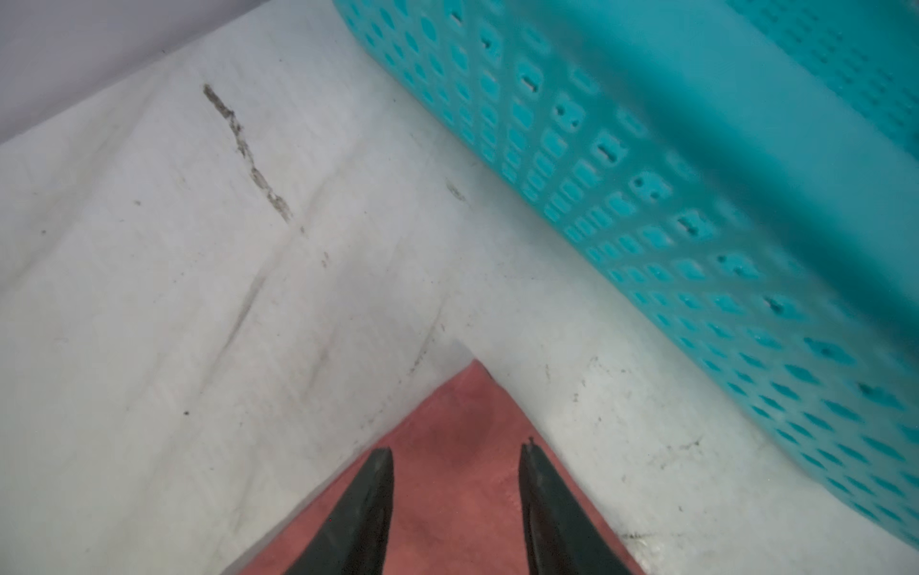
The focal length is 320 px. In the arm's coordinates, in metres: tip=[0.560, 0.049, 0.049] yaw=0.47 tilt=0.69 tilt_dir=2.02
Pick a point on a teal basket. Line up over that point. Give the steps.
Teal basket: pixel (703, 134)
Where the gripper would land: (454, 444)
Error right in the picture ≈ 0.039 m
Error up in the picture ≈ 0.062 m
Picture right, in the arm's axes = (cos(yaw), sin(yaw)) = (cos(0.47), sin(0.47)) = (0.892, 0.453)
Picture up, in the arm's axes = (-sin(yaw), cos(yaw)) = (-0.453, 0.892)
Move = error right * picture right + error up * picture up = 0.039 * (0.892, 0.453) + 0.062 * (-0.453, 0.892) = (0.007, 0.073) m
Target = tip + move = (0.560, 0.049) + (0.007, 0.073) = (0.567, 0.122) m
Distance to move = sqrt(0.007^2 + 0.073^2) = 0.073 m
Lined up before moving (within 0.02 m)? 0.073 >= 0.02, so no
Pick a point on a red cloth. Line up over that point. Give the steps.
Red cloth: pixel (457, 523)
Where the gripper would land: (454, 444)
Error right in the picture ≈ 0.001 m
Error up in the picture ≈ -0.026 m
Picture right, in the arm's axes = (cos(yaw), sin(yaw)) = (cos(0.47), sin(0.47)) = (0.892, 0.453)
Picture up, in the arm's axes = (-sin(yaw), cos(yaw)) = (-0.453, 0.892)
Move = error right * picture right + error up * picture up = 0.001 * (0.892, 0.453) + (-0.026) * (-0.453, 0.892) = (0.013, -0.023) m
Target = tip + move = (0.560, 0.049) + (0.013, -0.023) = (0.573, 0.026) m
Distance to move = sqrt(0.013^2 + (-0.023)^2) = 0.026 m
Lined up before moving (within 0.02 m)? 0.026 >= 0.02, so no
